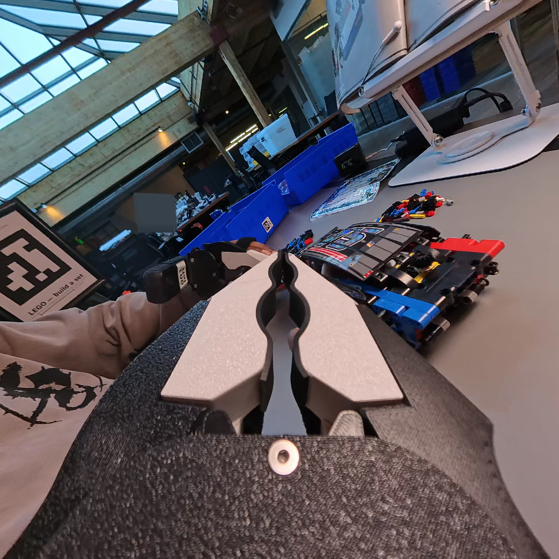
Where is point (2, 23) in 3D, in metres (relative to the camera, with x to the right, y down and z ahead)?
(-4.423, -4.092, 4.194)

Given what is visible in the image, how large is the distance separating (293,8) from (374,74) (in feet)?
20.803

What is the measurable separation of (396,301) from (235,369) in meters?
0.140

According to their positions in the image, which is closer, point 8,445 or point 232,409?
point 232,409

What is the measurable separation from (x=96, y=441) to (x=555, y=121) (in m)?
0.529

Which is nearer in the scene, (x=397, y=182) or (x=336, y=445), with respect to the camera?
(x=336, y=445)

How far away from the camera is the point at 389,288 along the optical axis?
193 millimetres

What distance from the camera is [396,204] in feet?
1.285

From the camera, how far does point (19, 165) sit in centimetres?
432.5

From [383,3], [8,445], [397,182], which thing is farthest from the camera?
[397,182]

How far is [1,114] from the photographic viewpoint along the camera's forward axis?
4734mm

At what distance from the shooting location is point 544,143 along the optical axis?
11.59 inches

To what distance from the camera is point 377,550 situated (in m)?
0.039

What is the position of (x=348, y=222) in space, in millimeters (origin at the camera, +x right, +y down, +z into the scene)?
(128, -104, 463)

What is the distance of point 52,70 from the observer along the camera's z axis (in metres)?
4.810

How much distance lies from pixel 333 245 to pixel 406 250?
0.204 ft

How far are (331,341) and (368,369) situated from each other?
13mm

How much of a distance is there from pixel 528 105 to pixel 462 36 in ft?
0.449

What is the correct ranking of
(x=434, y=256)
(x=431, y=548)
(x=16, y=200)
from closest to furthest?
1. (x=431, y=548)
2. (x=434, y=256)
3. (x=16, y=200)

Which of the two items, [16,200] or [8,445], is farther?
[16,200]

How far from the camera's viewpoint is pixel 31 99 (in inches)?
193.15

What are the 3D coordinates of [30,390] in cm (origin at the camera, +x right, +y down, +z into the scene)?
(-30.5, 13.6, 32.3)

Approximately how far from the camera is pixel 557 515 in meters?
0.102
